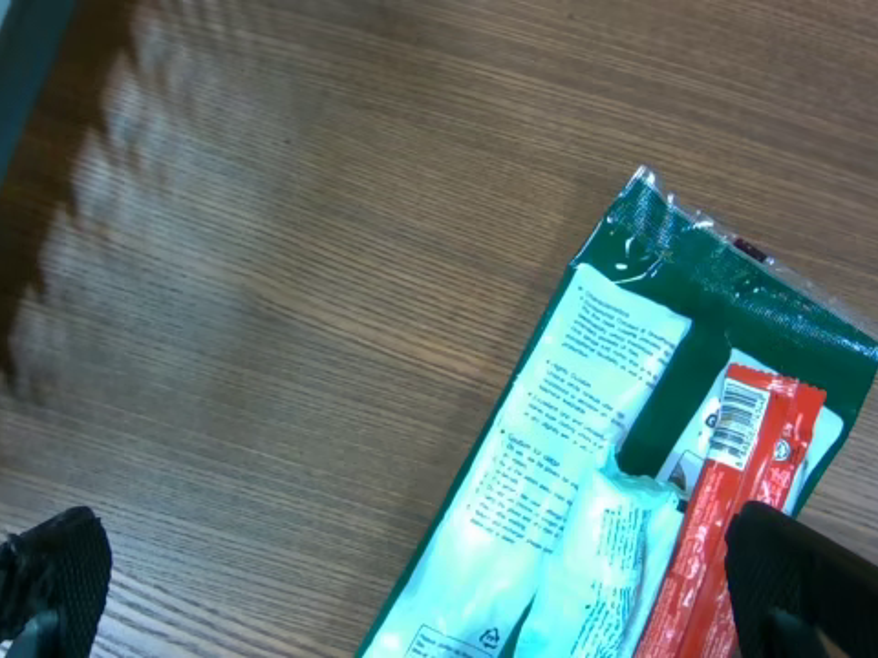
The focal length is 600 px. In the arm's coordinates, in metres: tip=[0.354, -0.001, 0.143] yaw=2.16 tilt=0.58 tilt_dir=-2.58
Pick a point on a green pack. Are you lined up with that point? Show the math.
Green pack: at (675, 304)
Spot straight below the gripper: (407, 455)
Offset right in the picture ≈ 0.112 m
Offset up in the picture ≈ 0.065 m
Picture right, in the arm's axes = (cos(yaw), sin(yaw)) = (cos(2.16), sin(2.16)) = (-0.556, 0.831)
Picture up, in the arm's axes = (-sin(yaw), cos(yaw)) = (-0.831, -0.556)
Move = offset right * picture right + offset up * picture up = 0.112 * (-0.556, 0.831) + 0.065 * (-0.831, -0.556) = (-0.116, 0.057) m
New position = tip + move = (0.354, -0.001) + (-0.116, 0.057) = (0.238, 0.056) m
Length of the move = sqrt((-0.116)^2 + 0.057^2) = 0.129 m
Lined up (within 0.02 m)? 0.129 >= 0.02, so no
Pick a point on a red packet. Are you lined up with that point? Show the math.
Red packet: at (772, 404)
Spot straight below the gripper: (407, 455)
Offset right in the picture ≈ 0.145 m
Offset up in the picture ≈ 0.023 m
Picture right, in the arm's axes = (cos(yaw), sin(yaw)) = (cos(2.16), sin(2.16)) = (-0.556, 0.831)
Picture up, in the arm's axes = (-sin(yaw), cos(yaw)) = (-0.831, -0.556)
Move = offset right * picture right + offset up * picture up = 0.145 * (-0.556, 0.831) + 0.023 * (-0.831, -0.556) = (-0.100, 0.108) m
New position = tip + move = (0.354, -0.001) + (-0.100, 0.108) = (0.254, 0.107) m
Length of the move = sqrt((-0.100)^2 + 0.108^2) = 0.147 m
Lined up (within 0.02 m)? 0.147 >= 0.02, so no
